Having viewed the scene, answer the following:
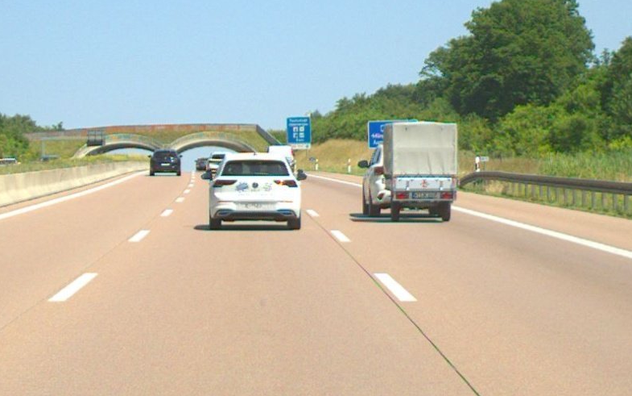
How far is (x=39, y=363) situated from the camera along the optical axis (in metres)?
19.2

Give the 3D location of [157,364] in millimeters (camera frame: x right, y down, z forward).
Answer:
(-1111, 1152, 19310)

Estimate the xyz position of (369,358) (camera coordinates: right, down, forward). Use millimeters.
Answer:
(382, 1131, 19598)

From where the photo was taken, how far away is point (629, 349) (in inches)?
819

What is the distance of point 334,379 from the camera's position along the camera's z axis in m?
17.9

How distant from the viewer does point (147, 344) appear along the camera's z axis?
20996 mm

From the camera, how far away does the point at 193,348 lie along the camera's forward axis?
20.4m

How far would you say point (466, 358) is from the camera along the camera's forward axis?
19658 millimetres

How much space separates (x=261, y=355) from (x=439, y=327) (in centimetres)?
345

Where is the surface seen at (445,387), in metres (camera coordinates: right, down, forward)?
(0.82, 1.19, 17.52)

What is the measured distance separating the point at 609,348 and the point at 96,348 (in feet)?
12.7

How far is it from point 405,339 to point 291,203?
28.2m

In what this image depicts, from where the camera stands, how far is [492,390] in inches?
679

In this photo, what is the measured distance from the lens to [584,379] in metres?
18.1

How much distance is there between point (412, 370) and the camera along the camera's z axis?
61.4ft

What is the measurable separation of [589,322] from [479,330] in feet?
5.25
